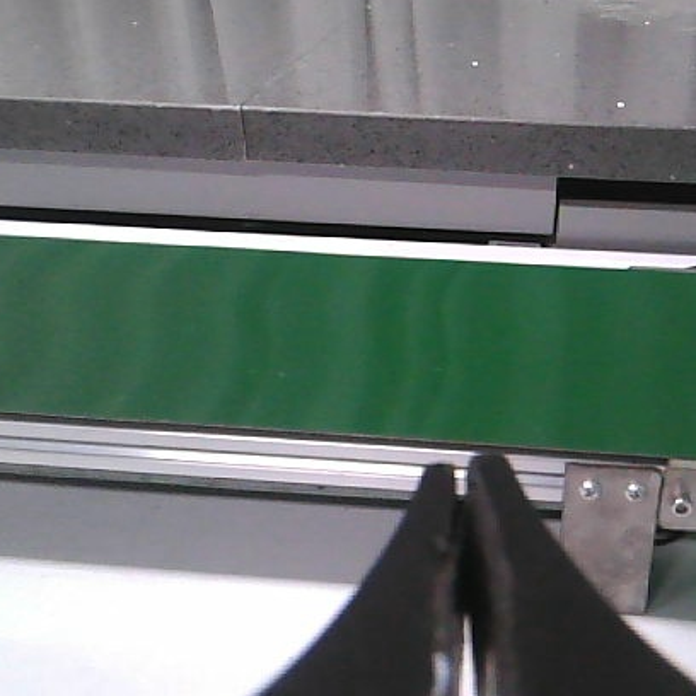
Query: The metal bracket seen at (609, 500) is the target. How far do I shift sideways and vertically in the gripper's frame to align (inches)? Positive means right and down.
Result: [1.9, 4.0]
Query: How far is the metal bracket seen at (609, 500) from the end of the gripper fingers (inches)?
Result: 7.6
